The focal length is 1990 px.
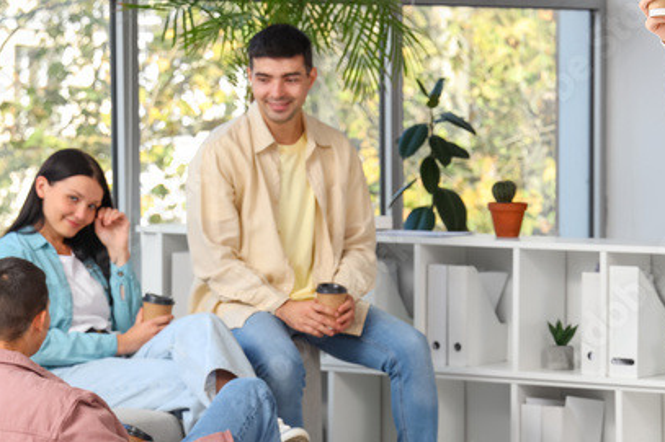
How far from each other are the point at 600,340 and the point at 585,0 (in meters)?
3.21

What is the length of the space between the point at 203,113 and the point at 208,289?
152cm

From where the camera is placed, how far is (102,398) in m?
4.50

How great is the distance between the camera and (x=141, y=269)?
6461 millimetres

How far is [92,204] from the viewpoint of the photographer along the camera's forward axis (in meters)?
5.12

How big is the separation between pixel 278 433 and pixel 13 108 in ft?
7.29

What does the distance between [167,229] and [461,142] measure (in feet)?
7.23

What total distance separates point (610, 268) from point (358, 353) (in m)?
0.77

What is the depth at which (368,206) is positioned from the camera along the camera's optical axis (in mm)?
5621

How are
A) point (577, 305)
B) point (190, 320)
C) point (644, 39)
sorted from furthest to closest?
point (644, 39) → point (577, 305) → point (190, 320)

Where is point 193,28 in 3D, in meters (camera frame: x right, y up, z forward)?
(-0.42, 0.59, 6.17)

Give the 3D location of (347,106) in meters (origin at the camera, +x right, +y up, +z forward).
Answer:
(0.06, 0.43, 7.59)

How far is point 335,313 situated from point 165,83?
5.49 feet

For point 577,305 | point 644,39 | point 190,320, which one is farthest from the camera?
point 644,39

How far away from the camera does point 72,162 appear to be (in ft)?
16.7

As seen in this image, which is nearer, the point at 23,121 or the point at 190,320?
the point at 190,320

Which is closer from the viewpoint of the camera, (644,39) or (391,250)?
(391,250)

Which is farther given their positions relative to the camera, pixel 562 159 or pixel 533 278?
pixel 562 159

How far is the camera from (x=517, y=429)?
5.82m

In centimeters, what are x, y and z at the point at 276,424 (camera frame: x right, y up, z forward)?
(-12, -45, 444)

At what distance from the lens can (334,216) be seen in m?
5.52

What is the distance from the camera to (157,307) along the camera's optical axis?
5.14 metres

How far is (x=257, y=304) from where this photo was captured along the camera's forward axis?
5.39 meters
